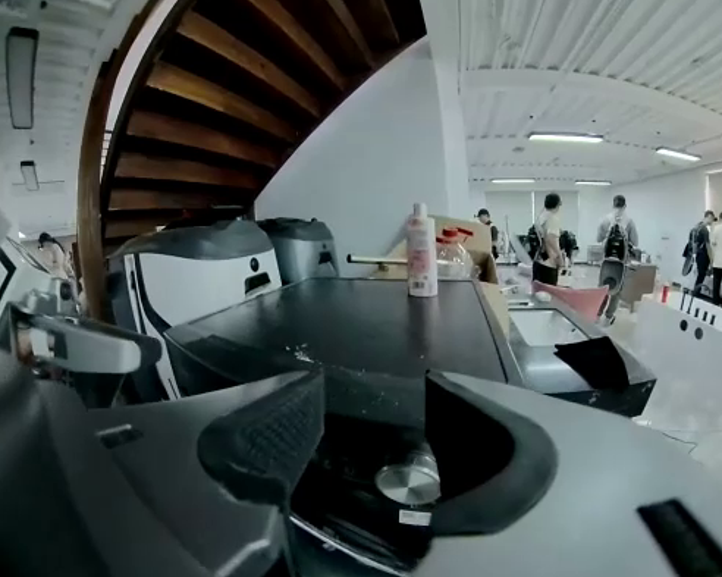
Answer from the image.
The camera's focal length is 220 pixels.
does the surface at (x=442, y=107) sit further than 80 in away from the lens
no
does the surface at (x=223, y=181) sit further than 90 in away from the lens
no
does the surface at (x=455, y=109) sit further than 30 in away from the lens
yes
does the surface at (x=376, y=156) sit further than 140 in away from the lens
no
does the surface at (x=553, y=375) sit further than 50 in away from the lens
no
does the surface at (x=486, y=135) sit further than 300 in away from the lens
no
